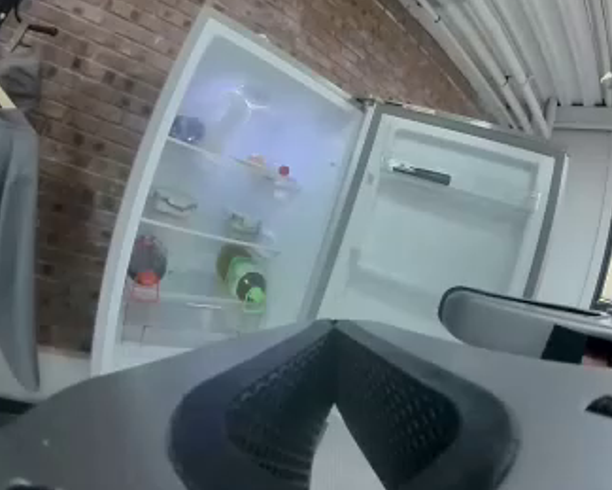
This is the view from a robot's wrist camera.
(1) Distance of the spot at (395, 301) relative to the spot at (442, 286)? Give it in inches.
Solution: Around 4.4 in.
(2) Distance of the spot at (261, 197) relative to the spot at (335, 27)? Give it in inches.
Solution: Around 36.9 in.
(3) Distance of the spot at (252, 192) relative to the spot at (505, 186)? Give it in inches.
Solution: Around 33.0 in.
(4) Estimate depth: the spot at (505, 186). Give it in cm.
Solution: I'd estimate 52.3 cm.
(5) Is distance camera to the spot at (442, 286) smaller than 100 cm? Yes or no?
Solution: yes
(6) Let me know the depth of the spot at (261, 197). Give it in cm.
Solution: It's roughly 102.2 cm from the lens.
